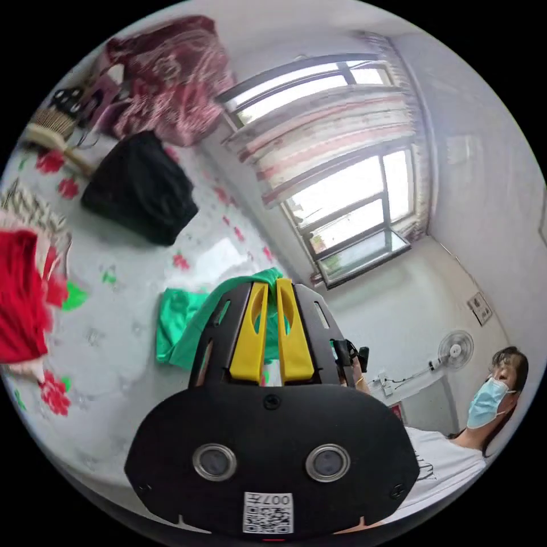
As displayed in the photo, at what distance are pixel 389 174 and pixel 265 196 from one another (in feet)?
5.069

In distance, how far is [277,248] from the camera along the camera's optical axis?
6.042 feet

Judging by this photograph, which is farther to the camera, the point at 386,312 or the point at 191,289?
the point at 386,312

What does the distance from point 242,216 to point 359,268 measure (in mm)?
1540

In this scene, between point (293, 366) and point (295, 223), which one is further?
point (295, 223)

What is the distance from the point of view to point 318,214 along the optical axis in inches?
73.10

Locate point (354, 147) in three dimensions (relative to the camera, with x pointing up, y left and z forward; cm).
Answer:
(121.1, -74.5, 108.9)

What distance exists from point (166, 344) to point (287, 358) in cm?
39.3

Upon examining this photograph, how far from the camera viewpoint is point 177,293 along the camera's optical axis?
0.423 metres

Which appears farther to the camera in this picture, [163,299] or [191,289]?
[191,289]

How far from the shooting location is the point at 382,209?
1819 millimetres

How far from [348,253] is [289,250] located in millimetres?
977

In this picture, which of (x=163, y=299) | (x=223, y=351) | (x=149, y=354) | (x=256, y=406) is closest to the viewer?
(x=256, y=406)

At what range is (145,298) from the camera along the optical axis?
32.4 cm

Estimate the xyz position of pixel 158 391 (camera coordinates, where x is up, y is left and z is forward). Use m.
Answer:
(-0.249, 0.257, 0.240)

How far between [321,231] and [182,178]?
192.2 cm

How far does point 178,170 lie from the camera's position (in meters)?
0.393

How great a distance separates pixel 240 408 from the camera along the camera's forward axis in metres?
0.043

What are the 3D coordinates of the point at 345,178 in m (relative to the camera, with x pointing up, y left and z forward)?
(1.127, -0.799, 1.505)

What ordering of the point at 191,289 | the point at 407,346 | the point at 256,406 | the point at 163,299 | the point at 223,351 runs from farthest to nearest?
1. the point at 407,346
2. the point at 191,289
3. the point at 163,299
4. the point at 223,351
5. the point at 256,406

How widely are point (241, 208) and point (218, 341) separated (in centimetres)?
147.6

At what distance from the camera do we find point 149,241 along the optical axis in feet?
1.274

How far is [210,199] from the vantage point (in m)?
0.889
